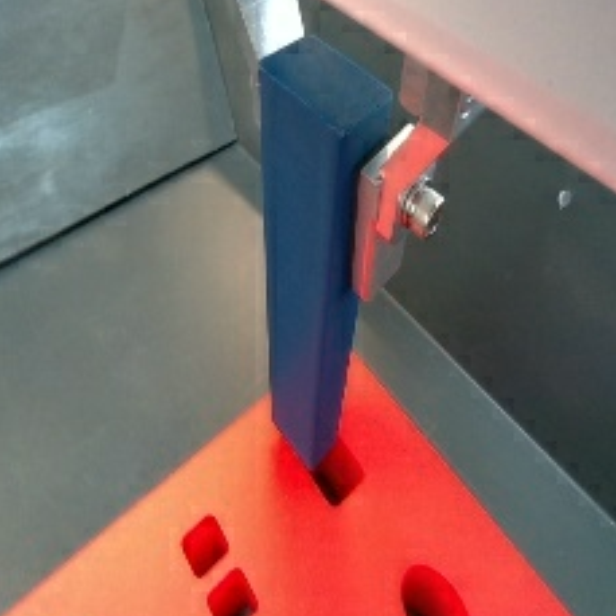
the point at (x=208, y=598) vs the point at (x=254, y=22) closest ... The point at (x=254, y=22).
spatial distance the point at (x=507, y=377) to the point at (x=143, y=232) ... 32.3 centimeters.
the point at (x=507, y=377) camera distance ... 29.7 centimeters.
